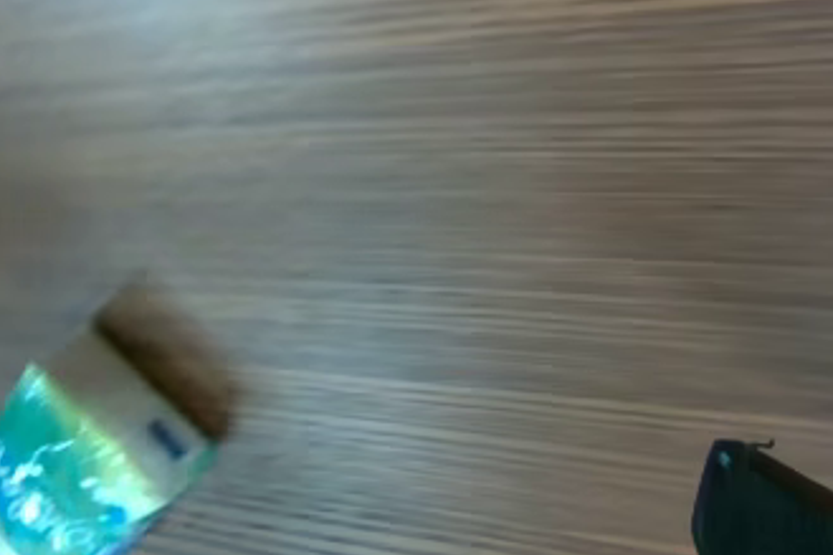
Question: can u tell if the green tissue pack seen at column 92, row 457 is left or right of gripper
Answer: Left, no doubt.

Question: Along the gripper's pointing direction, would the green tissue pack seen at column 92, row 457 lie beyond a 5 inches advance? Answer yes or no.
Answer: no

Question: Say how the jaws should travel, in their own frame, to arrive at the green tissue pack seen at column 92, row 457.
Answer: Shift 2.1 inches left, 3.2 inches down and 3.5 inches forward.

